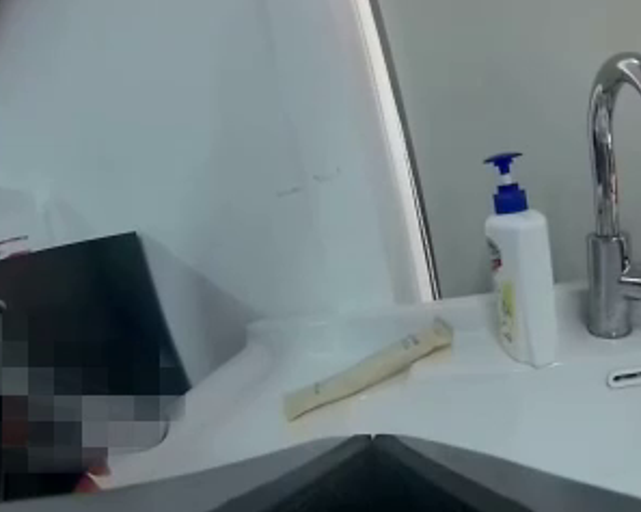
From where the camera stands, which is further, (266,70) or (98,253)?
(98,253)

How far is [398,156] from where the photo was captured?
514mm

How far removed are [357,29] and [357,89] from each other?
133 millimetres

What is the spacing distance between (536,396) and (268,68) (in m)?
0.538

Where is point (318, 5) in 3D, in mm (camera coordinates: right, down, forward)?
(-15, -342, 389)

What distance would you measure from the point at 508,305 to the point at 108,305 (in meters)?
0.708

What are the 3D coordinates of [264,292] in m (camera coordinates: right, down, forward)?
(-0.095, 0.061, 0.551)

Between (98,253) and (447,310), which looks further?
(98,253)

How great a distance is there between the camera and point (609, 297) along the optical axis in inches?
9.39

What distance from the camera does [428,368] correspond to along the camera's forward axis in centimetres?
31.9

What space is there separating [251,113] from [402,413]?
459mm

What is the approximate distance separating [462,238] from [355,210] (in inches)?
8.02

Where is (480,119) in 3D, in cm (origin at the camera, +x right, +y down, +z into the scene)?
(24.3, -21.7, 44.8)

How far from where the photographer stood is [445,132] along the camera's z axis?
0.480m

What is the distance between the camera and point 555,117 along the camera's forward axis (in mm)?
390

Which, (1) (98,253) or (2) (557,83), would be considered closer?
(2) (557,83)

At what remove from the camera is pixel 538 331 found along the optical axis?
0.248 m

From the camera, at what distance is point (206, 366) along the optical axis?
2.282 ft

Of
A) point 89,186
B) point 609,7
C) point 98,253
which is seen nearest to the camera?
point 609,7

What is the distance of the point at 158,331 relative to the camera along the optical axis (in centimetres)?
71.6

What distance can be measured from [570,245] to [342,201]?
0.363 metres

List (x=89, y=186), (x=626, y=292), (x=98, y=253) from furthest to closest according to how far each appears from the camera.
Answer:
(x=89, y=186), (x=98, y=253), (x=626, y=292)

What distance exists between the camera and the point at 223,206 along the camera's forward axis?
1.827 ft
